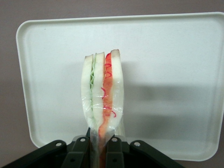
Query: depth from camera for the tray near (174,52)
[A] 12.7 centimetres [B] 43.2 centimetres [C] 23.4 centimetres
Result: [C] 23.4 centimetres
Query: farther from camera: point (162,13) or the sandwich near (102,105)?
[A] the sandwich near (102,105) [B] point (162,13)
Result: [B] point (162,13)
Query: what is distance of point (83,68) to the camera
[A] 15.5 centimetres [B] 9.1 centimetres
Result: [A] 15.5 centimetres
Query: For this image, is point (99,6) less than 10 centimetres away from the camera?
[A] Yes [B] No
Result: [B] No
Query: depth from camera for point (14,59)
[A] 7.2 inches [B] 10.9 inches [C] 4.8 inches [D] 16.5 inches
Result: [B] 10.9 inches
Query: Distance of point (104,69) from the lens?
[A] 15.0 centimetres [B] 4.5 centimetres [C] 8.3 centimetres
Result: [A] 15.0 centimetres
